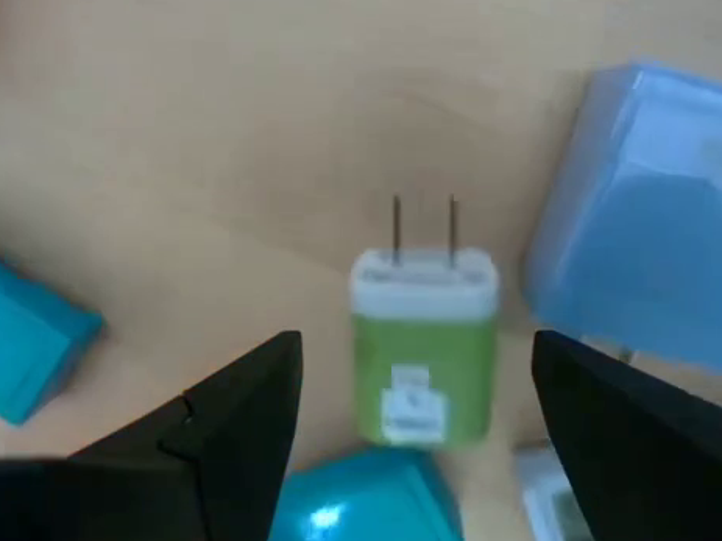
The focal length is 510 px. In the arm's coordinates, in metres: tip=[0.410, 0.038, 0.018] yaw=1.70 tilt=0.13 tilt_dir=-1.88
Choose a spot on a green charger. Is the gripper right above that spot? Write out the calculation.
Green charger: at (426, 290)
Going straight down, the gripper lands at: (425, 352)
Gap right in the image ≈ -0.001 m
Gap up in the image ≈ 0.013 m
Image right, in the arm's axes = (cos(yaw), sin(yaw)) = (cos(1.70), sin(1.70)) = (-0.129, 0.992)
Image up, in the arm's axes = (-sin(yaw), cos(yaw)) = (-0.992, -0.129)
Move = gap right × image right + gap up × image up = -0.001 × (-0.129, 0.992) + 0.013 × (-0.992, -0.129) = (-0.013, -0.003) m
New position = tip + move = (0.410, 0.038) + (-0.013, -0.003) = (0.397, 0.035) m
Distance to move = √((-0.013)² + (-0.003)²) = 0.013 m
Lined up (within 0.02 m)? 0.013 < 0.02, so yes
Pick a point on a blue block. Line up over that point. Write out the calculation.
Blue block: at (370, 502)
Going straight down, the gripper lands at: (425, 352)
Gap right in the image ≈ -0.014 m
Gap up in the image ≈ -0.055 m
Image right, in the arm's axes = (cos(yaw), sin(yaw)) = (cos(1.70), sin(1.70)) = (-0.129, 0.992)
Image up, in the arm's axes = (-sin(yaw), cos(yaw)) = (-0.992, -0.129)
Move = gap right × image right + gap up × image up = -0.014 × (-0.129, 0.992) + (-0.055) × (-0.992, -0.129) = (0.056, -0.007) m
New position = tip + move = (0.410, 0.038) + (0.056, -0.007) = (0.466, 0.031) m
Distance to move = √(0.056² + (-0.007)²) = 0.056 m
Lined up already (within 0.02 m)? 0.056 ≥ 0.02, so no
